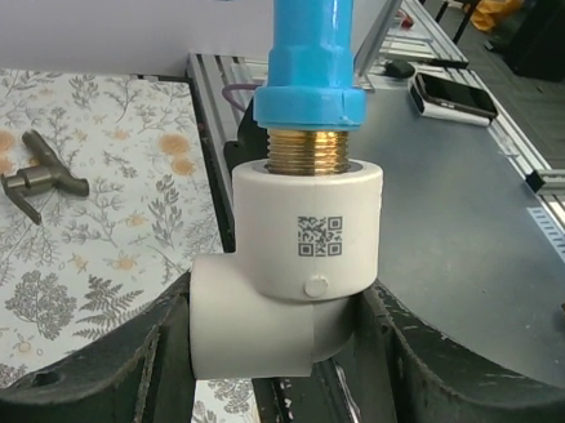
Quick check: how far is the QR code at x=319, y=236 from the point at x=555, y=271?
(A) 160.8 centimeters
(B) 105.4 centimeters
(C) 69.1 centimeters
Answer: C
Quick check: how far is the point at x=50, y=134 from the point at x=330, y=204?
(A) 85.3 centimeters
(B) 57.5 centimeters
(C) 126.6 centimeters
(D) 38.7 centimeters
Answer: B
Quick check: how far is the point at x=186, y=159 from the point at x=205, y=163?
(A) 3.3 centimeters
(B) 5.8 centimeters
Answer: A
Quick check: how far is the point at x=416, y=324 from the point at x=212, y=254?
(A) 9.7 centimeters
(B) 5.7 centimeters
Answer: B
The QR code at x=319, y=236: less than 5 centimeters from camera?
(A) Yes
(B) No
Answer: B
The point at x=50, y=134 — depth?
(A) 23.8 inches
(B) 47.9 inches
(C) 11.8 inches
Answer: A
